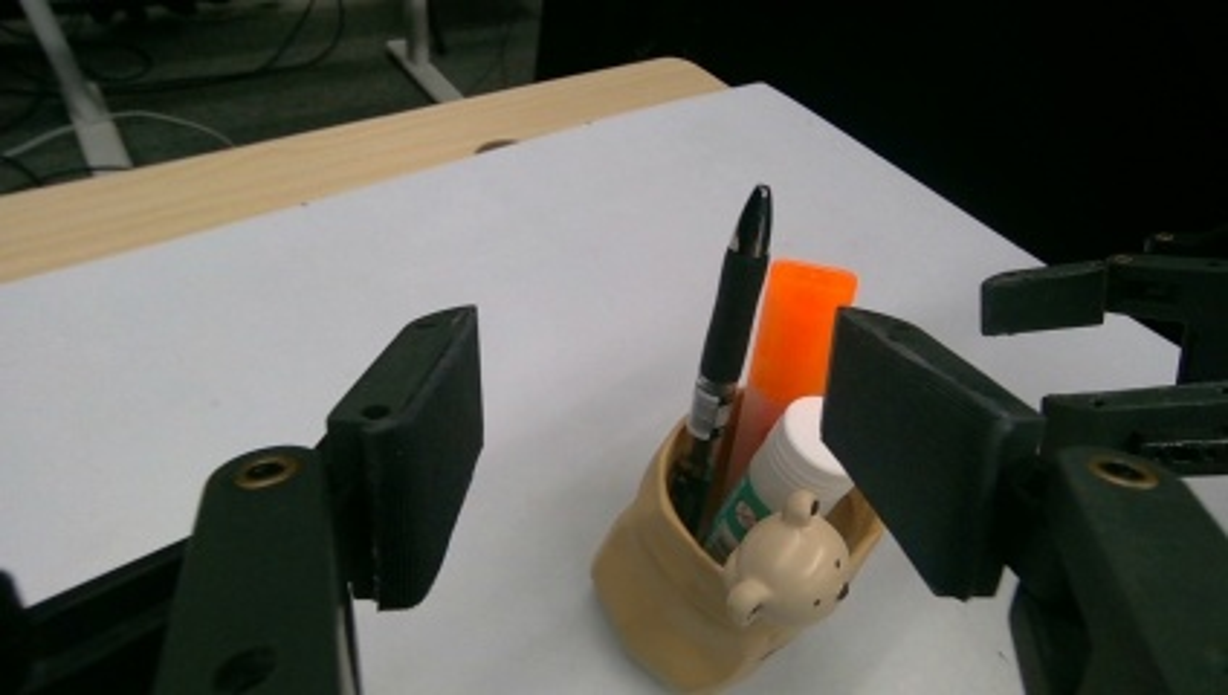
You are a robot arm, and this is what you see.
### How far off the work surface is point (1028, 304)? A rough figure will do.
It's 98 millimeters up.

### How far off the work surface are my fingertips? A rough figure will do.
The tips are 148 millimeters up.

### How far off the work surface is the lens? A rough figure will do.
The camera is at 236 millimeters.

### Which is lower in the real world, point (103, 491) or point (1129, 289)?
It's point (103, 491).

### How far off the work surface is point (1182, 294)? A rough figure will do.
Its height is 124 millimeters.

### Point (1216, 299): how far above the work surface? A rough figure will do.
Its height is 128 millimeters.

